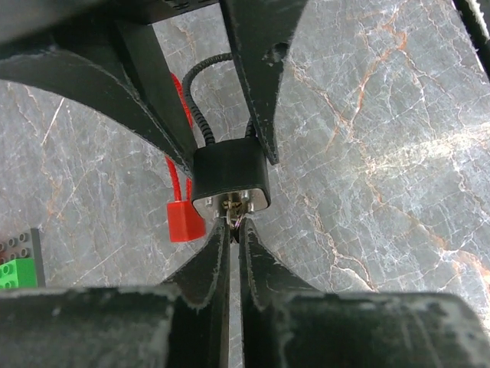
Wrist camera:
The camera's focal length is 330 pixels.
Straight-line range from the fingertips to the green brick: 0.273 m.
